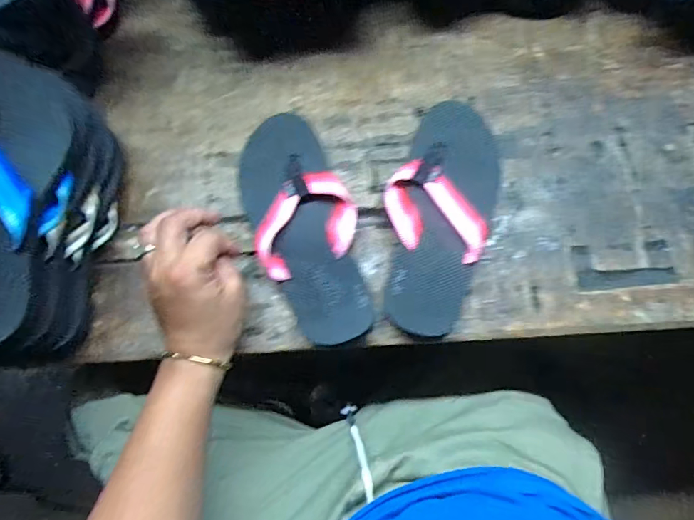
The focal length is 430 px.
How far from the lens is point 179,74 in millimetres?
501

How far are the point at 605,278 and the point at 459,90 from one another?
25.5cm

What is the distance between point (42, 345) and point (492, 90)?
516 millimetres

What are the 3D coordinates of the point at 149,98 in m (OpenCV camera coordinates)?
(-0.219, -0.179, 0.483)

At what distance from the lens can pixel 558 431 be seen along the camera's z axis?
0.47 m

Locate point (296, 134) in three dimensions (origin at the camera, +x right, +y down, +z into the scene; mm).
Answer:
(-54, -134, 463)

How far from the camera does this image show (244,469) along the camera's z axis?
0.43 meters

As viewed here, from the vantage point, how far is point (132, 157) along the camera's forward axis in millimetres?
463

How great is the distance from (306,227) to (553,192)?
26.6 centimetres

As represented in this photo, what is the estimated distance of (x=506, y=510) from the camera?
38.7cm

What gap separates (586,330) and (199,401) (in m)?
0.36

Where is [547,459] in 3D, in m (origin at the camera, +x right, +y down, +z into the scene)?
(0.200, 0.199, 0.434)

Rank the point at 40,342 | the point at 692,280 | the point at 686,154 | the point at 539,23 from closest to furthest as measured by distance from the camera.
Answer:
the point at 40,342, the point at 692,280, the point at 686,154, the point at 539,23

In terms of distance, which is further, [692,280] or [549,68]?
[549,68]

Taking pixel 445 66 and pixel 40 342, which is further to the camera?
pixel 445 66

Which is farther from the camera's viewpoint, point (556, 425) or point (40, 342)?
point (556, 425)

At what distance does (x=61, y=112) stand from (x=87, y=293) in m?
0.17

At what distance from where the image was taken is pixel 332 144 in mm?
472

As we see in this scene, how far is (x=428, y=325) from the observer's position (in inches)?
16.50

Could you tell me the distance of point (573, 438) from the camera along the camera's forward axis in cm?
46.4

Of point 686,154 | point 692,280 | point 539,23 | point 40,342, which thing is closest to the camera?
point 40,342

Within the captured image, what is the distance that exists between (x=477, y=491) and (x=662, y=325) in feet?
0.79

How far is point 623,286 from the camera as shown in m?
0.43
